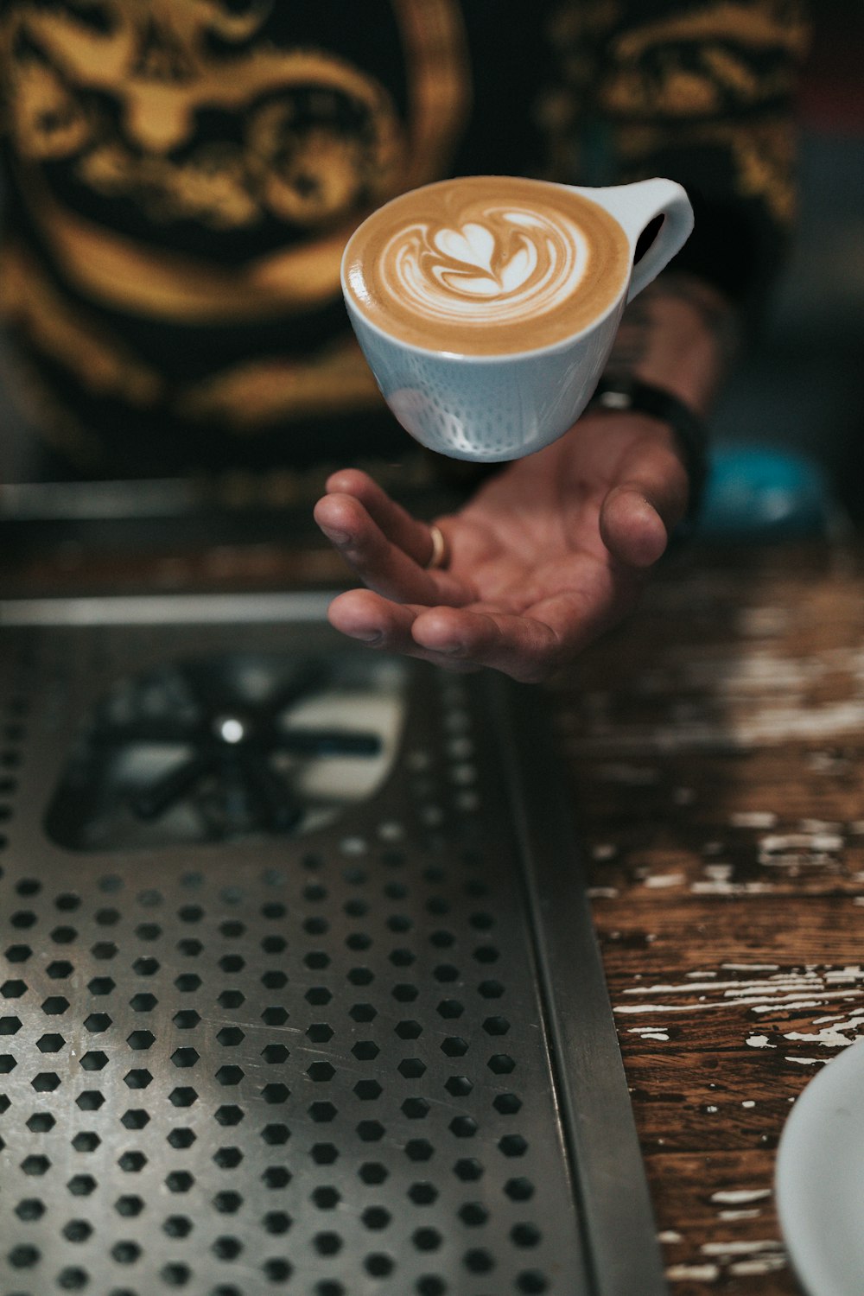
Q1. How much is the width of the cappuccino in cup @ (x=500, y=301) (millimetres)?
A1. 85

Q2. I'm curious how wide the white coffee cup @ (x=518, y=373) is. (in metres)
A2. 0.085

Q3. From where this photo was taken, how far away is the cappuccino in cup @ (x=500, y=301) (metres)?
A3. 0.528

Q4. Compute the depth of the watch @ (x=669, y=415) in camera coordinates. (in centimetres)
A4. 66.0

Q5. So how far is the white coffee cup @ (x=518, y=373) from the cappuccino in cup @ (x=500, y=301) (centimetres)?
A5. 3.5

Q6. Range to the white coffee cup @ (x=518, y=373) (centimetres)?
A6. 50.5

